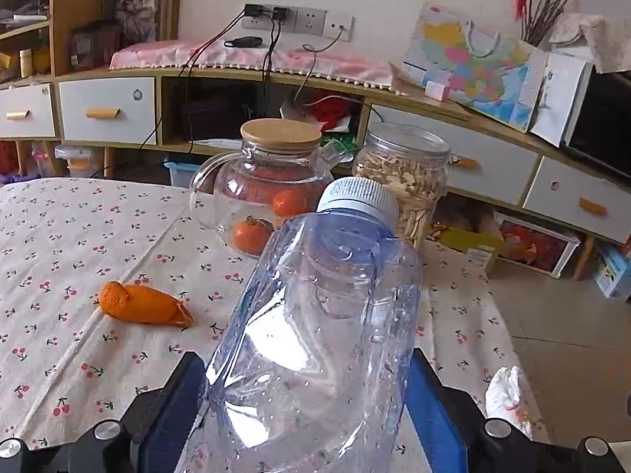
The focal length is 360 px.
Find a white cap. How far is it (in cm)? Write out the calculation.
Pixel: (361, 195)
Opposite edges: (324, 190), (398, 209)
Size in the image = sqrt((398 - 324)^2 + (209 - 190)^2) = 76 px
Real size: about 2.8 cm
Distance from the camera = focal length * real size / size in the image = 360 * 2.8 / 76 = 13.3 cm
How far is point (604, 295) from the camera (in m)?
0.98
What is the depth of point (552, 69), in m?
0.74
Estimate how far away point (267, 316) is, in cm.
11.2
